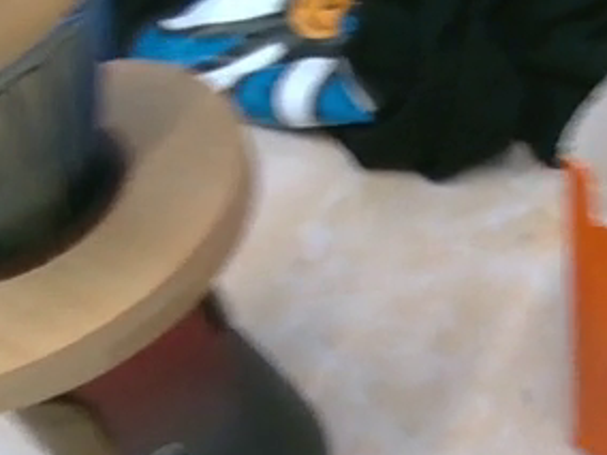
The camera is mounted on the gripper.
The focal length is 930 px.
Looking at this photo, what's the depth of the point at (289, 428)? 31.5 centimeters.
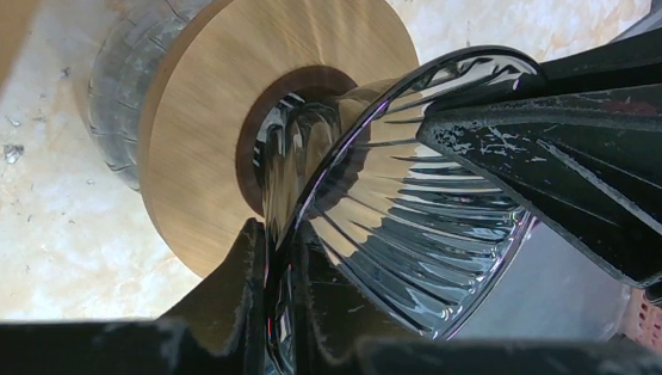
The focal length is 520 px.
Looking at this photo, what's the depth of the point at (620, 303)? 87.3 centimeters.
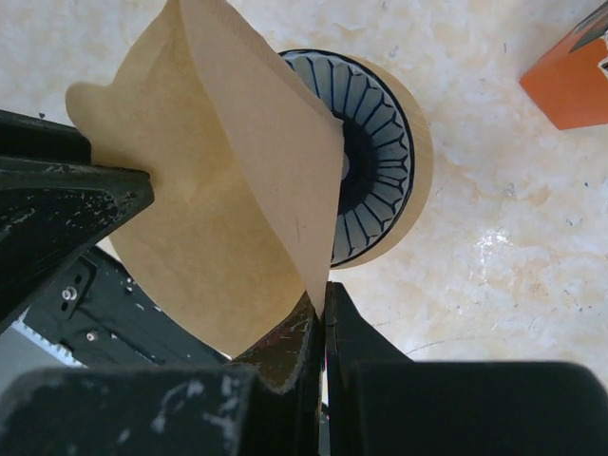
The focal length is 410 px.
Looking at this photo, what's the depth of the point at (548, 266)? 34.0 centimeters.
